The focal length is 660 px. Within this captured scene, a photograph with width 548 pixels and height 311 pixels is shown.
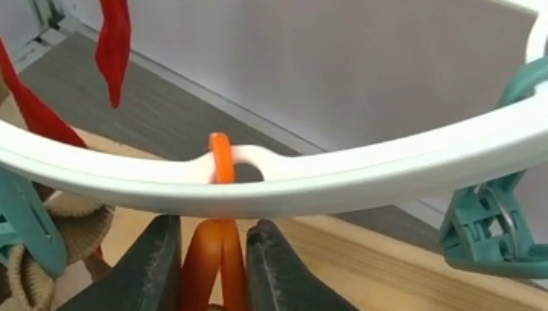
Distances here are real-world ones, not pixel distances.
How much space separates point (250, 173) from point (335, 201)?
0.061 ft

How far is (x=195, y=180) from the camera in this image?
133 mm

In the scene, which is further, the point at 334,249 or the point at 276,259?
the point at 334,249

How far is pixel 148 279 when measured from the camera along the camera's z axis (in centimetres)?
10.3

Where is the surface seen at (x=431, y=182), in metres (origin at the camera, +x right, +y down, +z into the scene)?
(0.028, 0.005, 0.122)

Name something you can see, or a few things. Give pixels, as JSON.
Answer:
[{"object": "ring", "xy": [378, 173]}]

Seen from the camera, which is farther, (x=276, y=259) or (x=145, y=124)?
(x=145, y=124)

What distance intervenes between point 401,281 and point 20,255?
1.306ft

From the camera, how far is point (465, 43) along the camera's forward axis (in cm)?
49.5

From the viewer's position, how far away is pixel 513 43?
469 mm

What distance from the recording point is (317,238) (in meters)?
0.557

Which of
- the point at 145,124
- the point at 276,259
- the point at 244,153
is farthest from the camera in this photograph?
the point at 145,124

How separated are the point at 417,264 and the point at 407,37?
0.582 feet

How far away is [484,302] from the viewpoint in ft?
1.709

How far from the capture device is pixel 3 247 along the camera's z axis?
0.658 ft

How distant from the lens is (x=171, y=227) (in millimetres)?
131

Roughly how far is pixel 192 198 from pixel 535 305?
1.427 feet

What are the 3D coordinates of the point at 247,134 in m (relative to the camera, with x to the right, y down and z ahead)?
(-0.029, -0.021, 0.684)
